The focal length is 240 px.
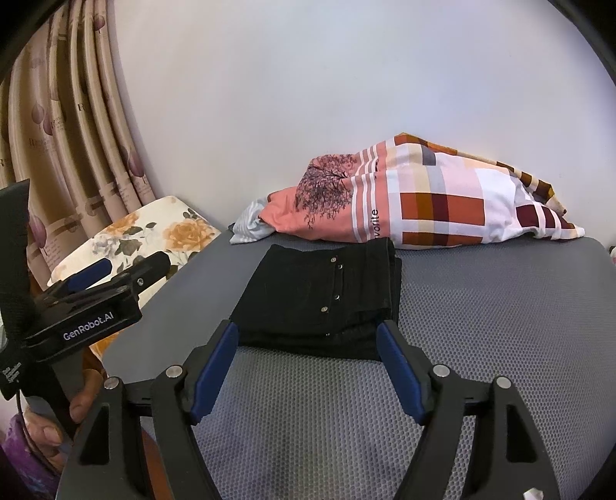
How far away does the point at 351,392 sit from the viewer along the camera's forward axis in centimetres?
25.4

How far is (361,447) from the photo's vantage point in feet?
0.630

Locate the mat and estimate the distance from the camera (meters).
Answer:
[481,307], 0.285 meters

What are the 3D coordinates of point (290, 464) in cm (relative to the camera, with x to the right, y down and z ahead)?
(-1.9, 22.6, 19.0)

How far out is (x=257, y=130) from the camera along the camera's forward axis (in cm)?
61.3

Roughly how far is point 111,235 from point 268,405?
0.744 meters

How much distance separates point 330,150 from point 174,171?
0.685 meters

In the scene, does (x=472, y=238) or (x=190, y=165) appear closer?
(x=472, y=238)

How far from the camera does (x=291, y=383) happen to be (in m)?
0.284

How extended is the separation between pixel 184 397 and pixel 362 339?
253 millimetres

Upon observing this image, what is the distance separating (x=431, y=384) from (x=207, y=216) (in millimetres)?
987

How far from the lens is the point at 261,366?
0.318 meters

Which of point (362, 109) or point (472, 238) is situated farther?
point (362, 109)

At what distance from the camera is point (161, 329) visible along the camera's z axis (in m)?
0.436

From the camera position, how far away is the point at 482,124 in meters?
0.368

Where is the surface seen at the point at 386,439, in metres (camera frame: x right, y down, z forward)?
(0.086, 0.193, 0.191)

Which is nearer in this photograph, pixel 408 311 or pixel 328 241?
pixel 408 311

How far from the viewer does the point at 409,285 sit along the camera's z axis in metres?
0.372
